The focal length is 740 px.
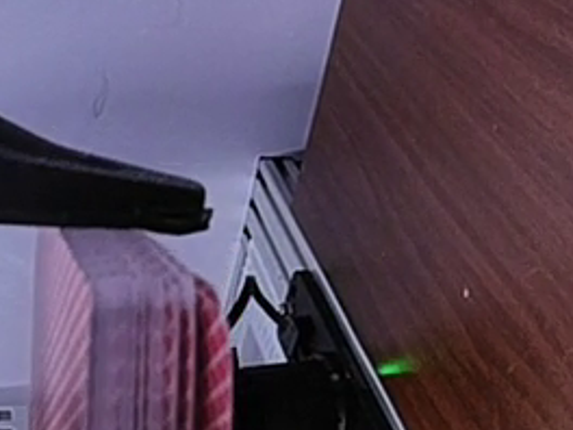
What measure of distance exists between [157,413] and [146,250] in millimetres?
26

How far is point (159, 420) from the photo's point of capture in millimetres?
81

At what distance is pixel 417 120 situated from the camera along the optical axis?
393mm

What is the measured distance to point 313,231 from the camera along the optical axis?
1.714 ft

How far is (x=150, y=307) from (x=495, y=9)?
0.935 feet

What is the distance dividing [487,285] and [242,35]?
28.0 centimetres

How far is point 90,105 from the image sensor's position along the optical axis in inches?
20.82

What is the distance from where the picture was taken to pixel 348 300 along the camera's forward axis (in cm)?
47.5

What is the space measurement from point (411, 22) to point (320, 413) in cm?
23.9

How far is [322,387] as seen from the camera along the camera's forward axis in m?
0.453

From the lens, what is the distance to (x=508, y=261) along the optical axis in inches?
12.84

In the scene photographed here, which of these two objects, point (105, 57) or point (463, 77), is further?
point (105, 57)

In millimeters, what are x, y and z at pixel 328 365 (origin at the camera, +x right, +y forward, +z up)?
(28, 464, -96)

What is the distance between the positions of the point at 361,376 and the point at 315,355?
41 mm

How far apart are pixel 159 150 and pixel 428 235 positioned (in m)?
0.262

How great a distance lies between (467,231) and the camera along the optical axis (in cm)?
35.3

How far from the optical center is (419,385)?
39.7 cm

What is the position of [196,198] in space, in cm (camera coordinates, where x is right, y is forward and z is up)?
(-1.5, 12.2, 0.3)

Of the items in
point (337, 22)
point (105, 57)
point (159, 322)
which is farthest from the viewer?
point (105, 57)

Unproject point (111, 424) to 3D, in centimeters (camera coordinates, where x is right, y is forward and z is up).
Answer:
(-2.0, 8.1, -2.4)

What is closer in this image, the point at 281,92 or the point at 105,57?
the point at 105,57

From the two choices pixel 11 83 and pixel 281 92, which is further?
pixel 281 92

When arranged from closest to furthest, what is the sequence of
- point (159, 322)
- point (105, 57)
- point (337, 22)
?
point (159, 322) → point (337, 22) → point (105, 57)
